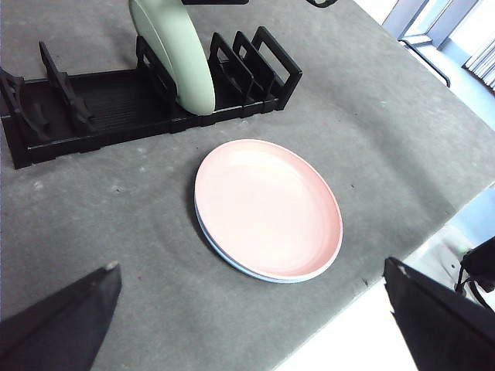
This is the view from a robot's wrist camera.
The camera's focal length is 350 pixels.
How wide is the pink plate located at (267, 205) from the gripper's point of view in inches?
roughly 7.9 inches
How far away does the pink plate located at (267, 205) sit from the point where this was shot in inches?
roughly 18.4 inches
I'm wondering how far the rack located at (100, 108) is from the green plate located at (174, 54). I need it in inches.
roughly 6.0 inches
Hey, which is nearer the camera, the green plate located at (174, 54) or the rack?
the green plate
